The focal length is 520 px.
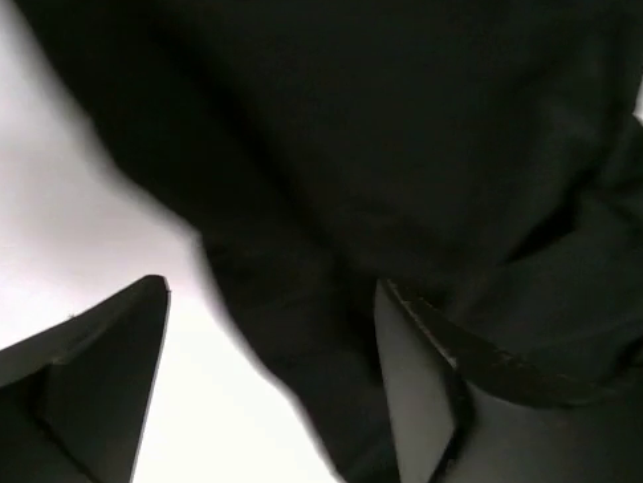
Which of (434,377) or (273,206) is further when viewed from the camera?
(273,206)

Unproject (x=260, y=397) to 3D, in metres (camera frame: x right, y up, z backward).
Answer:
(-0.039, -0.098, -0.328)

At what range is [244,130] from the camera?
0.215 meters

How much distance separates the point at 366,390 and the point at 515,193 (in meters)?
0.142

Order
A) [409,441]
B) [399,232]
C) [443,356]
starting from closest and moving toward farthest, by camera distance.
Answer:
[443,356] < [409,441] < [399,232]

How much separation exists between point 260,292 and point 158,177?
83mm

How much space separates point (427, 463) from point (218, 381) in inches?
9.34

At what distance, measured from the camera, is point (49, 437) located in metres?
0.078

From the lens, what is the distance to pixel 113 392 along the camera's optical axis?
105 millimetres

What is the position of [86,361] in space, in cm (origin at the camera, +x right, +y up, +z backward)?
(-4.2, -2.2, -9.2)

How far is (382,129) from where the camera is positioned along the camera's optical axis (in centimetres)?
22.7

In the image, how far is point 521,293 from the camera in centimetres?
30.1

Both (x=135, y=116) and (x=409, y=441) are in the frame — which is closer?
(x=409, y=441)

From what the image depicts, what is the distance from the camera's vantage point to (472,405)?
7.2 centimetres

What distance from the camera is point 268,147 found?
0.217 m

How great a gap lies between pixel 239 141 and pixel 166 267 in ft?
0.288

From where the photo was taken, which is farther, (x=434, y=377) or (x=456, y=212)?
(x=456, y=212)

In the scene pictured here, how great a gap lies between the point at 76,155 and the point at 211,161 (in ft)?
0.215

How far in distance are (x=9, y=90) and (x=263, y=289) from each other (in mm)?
149

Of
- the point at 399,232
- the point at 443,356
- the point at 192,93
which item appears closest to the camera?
the point at 443,356

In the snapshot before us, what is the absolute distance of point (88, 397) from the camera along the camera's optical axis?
3.65 inches

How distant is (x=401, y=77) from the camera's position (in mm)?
222

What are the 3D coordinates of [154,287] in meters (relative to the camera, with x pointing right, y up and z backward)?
(-0.045, -0.012, -0.137)
